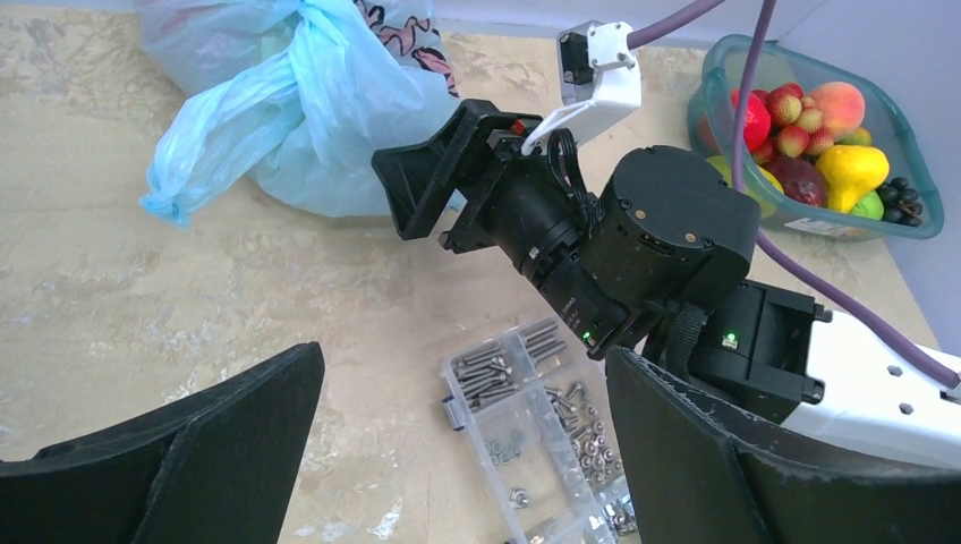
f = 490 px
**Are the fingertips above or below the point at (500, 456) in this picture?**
above

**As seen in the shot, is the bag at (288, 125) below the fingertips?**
no

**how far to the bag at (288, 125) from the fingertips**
24.6 centimeters

